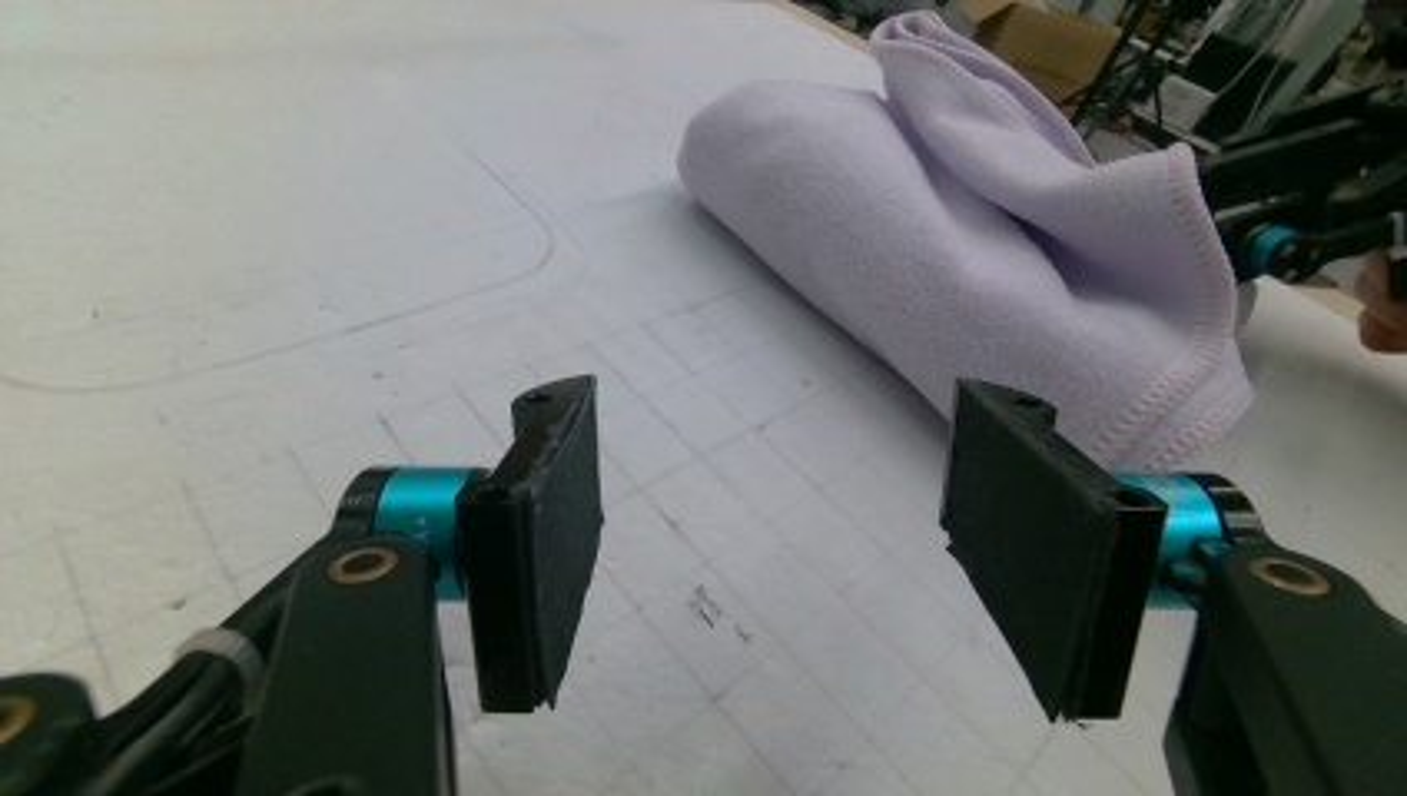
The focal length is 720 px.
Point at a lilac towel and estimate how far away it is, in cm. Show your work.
Pixel: (980, 250)
Endpoints: (717, 100), (1247, 375)
Span in the image = √((1247 − 717)² + (375 − 100)²) = 597 px
True span ≈ 17.6 cm
Distance = focal length × true span ÷ span in the image = 720 × 17.6 ÷ 597 = 21.2 cm
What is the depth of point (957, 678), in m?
0.153
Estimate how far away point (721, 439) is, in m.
0.188
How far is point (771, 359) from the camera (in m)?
0.218
